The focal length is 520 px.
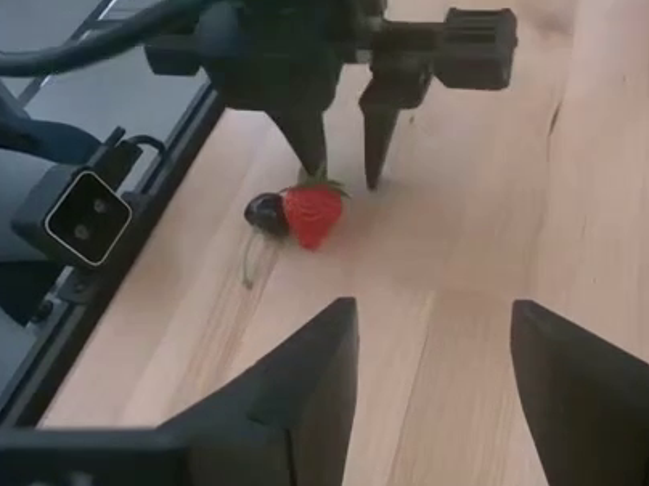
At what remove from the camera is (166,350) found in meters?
0.293

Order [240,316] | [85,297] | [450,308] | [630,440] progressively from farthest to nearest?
[85,297] > [240,316] > [450,308] > [630,440]

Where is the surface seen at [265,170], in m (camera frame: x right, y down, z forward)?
(-0.037, -0.048, 0.348)

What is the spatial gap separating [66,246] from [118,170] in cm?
5.9

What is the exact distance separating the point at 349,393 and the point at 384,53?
0.668 feet

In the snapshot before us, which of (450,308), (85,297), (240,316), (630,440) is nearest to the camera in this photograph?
(630,440)

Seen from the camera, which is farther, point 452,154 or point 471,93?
point 471,93

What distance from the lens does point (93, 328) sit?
1.056 ft

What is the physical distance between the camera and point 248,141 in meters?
0.369

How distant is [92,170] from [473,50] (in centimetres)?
22.8

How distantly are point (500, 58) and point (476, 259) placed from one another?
0.102 m

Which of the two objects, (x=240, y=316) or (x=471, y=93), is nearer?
(x=240, y=316)

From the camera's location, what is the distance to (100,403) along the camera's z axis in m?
0.287

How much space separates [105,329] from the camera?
12.36 inches

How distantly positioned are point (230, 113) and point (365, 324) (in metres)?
0.207

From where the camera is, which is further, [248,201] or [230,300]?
[248,201]

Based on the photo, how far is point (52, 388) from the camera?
303 mm

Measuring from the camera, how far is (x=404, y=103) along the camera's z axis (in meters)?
0.254

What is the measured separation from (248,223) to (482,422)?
181 mm

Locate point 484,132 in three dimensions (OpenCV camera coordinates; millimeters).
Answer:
(99, -69, 311)

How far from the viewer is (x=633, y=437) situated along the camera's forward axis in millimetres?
59

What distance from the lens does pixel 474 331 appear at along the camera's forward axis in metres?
0.246

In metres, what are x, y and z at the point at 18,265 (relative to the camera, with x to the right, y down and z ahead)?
(-0.519, 0.039, 0.950)
